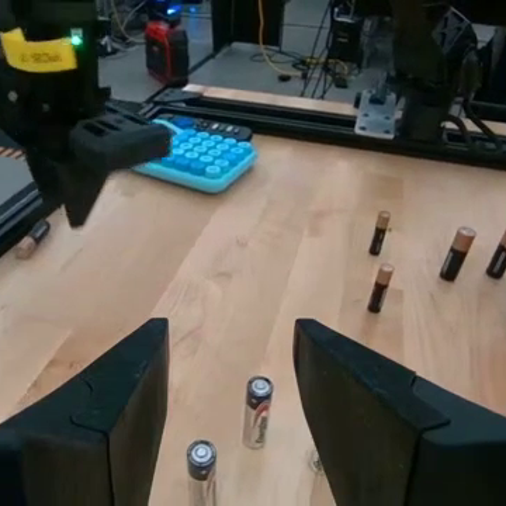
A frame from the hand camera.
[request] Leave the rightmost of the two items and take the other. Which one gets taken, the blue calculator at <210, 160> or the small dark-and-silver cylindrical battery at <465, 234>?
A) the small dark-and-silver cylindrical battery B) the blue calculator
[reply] B
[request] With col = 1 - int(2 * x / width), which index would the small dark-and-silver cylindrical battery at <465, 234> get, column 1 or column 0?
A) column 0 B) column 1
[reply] A
